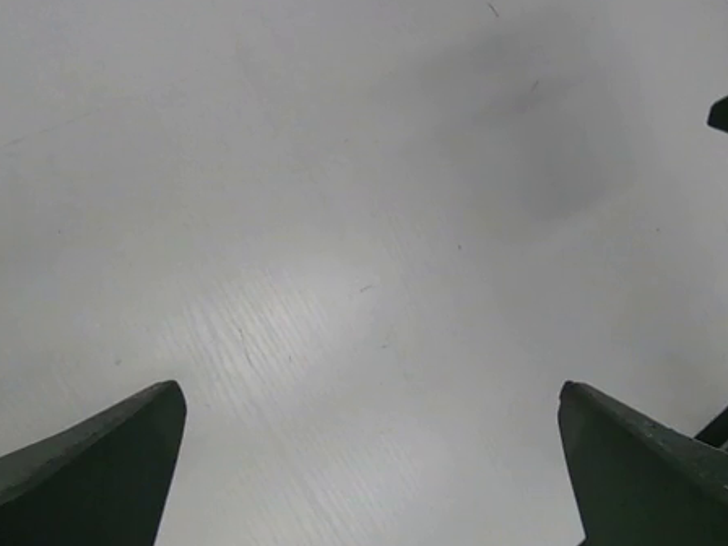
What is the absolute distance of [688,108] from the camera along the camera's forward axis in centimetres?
61.2

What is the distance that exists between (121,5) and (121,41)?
0.076ft

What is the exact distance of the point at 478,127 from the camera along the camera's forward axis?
0.511 meters

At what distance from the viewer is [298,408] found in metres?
0.421

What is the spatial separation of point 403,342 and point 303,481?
121 millimetres

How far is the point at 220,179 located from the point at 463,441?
25.4cm

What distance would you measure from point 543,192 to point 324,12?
0.221m

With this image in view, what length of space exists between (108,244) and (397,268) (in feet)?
0.639

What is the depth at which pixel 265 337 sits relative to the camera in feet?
1.378

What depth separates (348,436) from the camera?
43.2 centimetres

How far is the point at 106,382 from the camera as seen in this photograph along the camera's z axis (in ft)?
1.239

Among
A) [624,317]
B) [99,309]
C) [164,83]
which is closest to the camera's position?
[99,309]

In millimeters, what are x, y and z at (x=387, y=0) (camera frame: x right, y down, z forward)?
(18, -203, 492)

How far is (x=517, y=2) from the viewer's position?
1.782 ft

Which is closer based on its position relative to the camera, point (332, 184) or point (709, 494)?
point (709, 494)

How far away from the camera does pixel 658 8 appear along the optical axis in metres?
0.612

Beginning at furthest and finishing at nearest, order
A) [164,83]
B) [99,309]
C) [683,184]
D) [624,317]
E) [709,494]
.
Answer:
[683,184] > [624,317] > [164,83] > [99,309] > [709,494]

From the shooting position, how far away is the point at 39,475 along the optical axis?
90 millimetres

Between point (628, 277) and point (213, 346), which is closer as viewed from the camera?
point (213, 346)

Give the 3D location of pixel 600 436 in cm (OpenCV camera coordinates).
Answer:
(4.6, 3.2, 12.0)

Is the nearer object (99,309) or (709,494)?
(709,494)

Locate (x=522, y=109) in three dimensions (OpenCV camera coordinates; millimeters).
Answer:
(130, -133, 530)

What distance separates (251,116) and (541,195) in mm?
243
